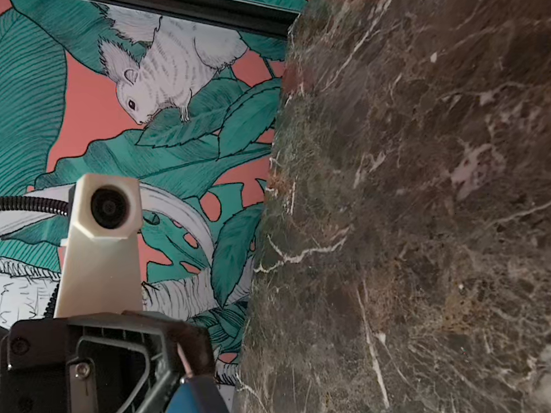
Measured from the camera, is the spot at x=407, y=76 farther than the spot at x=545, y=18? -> yes
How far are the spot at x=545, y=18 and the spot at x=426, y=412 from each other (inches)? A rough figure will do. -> 7 in
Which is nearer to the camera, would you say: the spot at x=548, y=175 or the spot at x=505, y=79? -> the spot at x=548, y=175
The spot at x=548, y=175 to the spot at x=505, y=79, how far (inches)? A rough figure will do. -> 2 in
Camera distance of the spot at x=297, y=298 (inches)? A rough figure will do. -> 17 in
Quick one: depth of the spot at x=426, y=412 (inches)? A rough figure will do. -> 9 in
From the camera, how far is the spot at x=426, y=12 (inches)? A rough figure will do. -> 12 in
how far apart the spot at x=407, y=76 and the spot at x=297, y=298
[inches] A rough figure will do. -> 9 in
